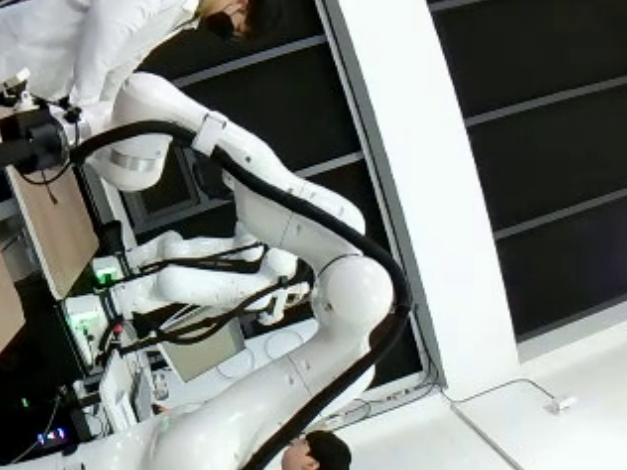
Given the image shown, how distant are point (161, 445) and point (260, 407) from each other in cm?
14.8

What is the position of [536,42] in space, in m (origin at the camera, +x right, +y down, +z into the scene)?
(1.737, -1.505, 5.287)

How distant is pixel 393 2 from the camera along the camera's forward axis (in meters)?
4.801

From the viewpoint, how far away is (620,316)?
221.23 inches

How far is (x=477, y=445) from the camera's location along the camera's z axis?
4636 mm

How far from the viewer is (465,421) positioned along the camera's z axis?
197.44 inches

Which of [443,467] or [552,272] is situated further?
[552,272]

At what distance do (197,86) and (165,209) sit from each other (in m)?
0.897

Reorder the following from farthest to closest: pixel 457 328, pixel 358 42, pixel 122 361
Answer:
pixel 457 328 > pixel 358 42 > pixel 122 361

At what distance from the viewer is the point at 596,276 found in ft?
18.707

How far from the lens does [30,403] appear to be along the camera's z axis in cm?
227.1

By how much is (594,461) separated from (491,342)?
147.4 cm

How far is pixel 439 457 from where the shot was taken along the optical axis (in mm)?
4638

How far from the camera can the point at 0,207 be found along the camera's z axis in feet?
6.247

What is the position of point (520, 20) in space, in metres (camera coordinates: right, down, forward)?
(1.603, -1.655, 5.231)

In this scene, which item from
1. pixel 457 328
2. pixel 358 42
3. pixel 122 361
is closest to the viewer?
pixel 122 361

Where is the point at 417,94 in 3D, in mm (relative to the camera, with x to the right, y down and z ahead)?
(732, -983, 4930)

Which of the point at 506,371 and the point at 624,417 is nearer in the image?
the point at 624,417

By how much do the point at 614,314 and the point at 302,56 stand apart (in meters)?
3.233

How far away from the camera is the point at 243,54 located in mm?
4933

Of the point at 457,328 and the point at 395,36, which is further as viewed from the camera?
the point at 457,328

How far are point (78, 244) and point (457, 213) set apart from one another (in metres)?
3.186

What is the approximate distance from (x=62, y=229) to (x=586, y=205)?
445.4 cm
